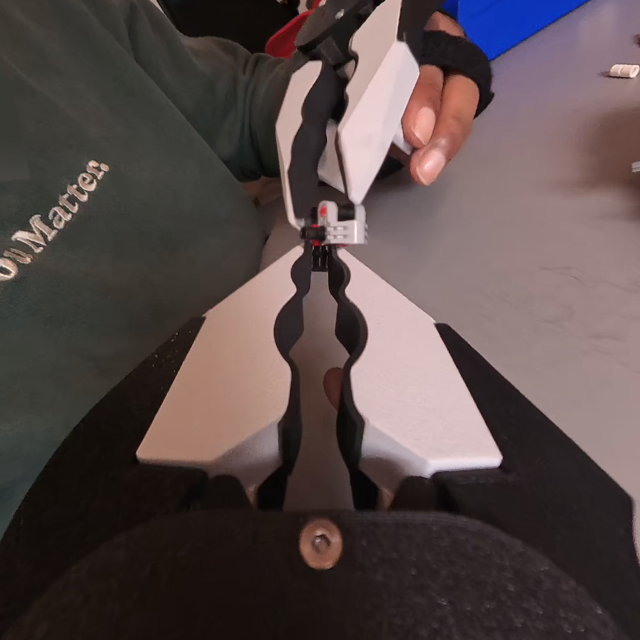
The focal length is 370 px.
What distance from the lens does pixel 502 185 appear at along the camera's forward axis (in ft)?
0.817

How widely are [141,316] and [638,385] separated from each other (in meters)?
0.256

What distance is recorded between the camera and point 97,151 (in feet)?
0.808

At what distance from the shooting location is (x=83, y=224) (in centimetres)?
23.0

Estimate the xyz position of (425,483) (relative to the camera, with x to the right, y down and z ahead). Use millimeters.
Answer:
(17, 25, 63)

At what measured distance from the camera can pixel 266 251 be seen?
1.135 ft

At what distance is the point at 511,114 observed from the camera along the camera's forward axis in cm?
29.4

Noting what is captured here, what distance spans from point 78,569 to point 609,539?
0.239 ft

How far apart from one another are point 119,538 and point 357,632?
3.3 centimetres

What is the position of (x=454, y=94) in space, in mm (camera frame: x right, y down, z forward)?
(69, -116, 177)

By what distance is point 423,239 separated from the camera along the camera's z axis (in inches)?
9.98

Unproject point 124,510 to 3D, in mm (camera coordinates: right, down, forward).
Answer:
(-29, 28, 60)

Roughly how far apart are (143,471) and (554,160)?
28.9 centimetres

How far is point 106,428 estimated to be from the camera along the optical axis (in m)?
0.071

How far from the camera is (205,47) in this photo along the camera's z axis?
1.149ft

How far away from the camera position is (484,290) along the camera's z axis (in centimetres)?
20.5

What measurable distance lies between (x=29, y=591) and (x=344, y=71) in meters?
0.224

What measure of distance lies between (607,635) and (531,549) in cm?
1.1
